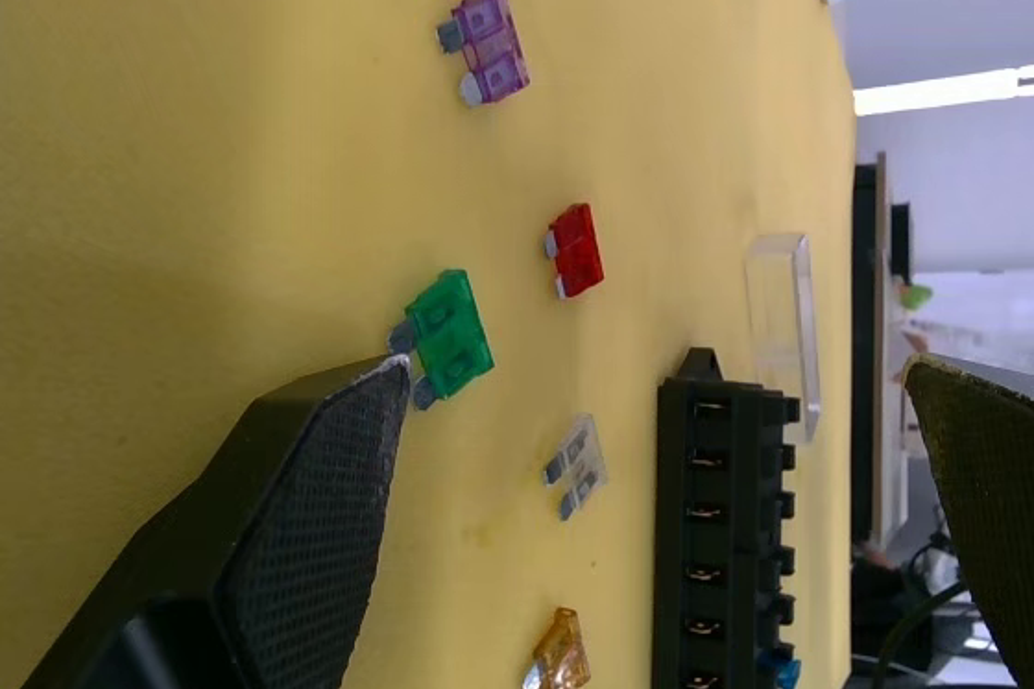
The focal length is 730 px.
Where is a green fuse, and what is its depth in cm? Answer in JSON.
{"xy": [447, 337], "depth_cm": 11.9}
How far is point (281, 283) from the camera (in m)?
0.093
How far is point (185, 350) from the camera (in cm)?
8.1
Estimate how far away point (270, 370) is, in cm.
9.1
